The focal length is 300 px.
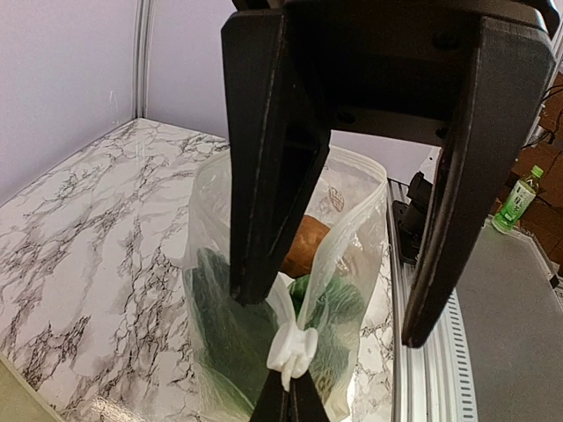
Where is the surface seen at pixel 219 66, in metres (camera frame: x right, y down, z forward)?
(-0.170, -0.379, 0.670)

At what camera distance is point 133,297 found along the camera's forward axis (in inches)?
13.21

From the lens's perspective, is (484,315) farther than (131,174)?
No

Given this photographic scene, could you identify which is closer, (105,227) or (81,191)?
(105,227)

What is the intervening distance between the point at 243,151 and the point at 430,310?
0.058m

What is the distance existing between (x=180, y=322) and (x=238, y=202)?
12.25 inches

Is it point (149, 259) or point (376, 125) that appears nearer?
point (376, 125)

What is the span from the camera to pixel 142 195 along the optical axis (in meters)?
0.495

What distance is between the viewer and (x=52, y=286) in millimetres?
307

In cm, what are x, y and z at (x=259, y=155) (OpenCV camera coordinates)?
(-0.6, -1.5, 7.0)

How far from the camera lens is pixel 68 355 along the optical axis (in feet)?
0.817

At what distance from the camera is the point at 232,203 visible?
0.073 metres

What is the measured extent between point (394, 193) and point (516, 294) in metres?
0.382

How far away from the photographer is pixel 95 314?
0.988 ft

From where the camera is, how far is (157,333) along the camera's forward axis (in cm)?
30.8

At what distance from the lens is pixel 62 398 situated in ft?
0.688

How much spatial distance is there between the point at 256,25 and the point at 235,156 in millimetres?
36

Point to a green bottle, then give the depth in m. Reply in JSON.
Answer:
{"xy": [521, 195], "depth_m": 0.612}

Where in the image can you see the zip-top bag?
(339, 290)
